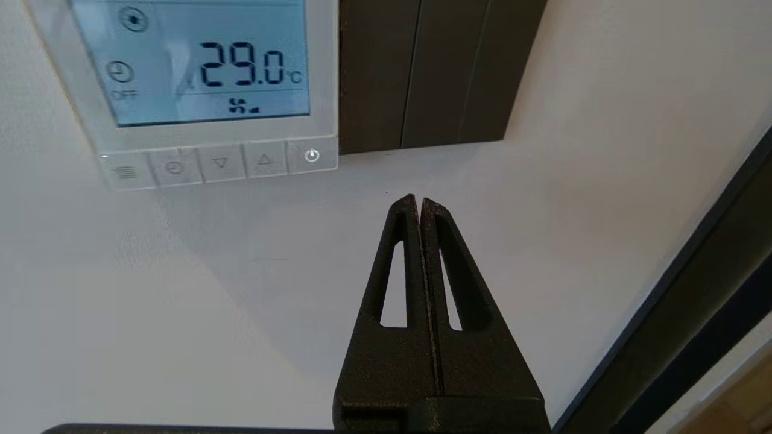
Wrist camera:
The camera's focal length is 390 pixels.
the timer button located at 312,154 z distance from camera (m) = 0.163
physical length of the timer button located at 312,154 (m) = 0.021
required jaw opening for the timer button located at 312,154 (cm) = 1.4
